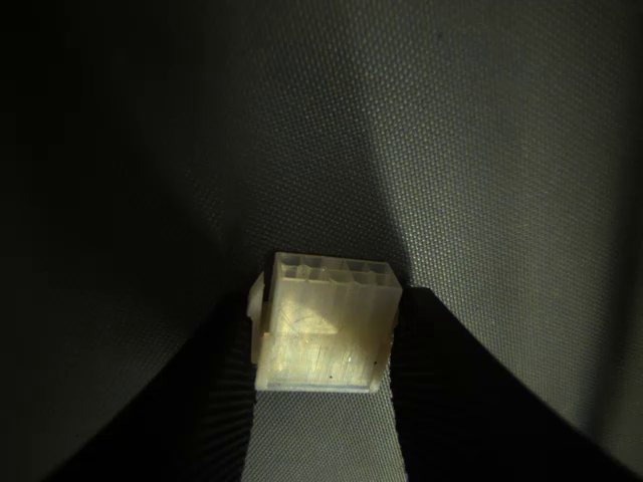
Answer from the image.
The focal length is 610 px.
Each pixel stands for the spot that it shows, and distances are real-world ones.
**Tell me how far it is between point x=150, y=350 and point x=278, y=130. A rough figure will do. Tell me briefly.**
Estimated: 6 centimeters.

**Work out whether point x=565, y=298 or point x=377, y=29 is the more distant one. Tell me briefly.**
Point x=565, y=298, by depth.

**Point x=150, y=350 or point x=119, y=51: which one is nearer the camera? Tell me briefly.**
Point x=119, y=51, I think.

**What's the depth to point x=102, y=261? A rough figure will do. Answer in a sentence.**
Its depth is about 12 centimeters.

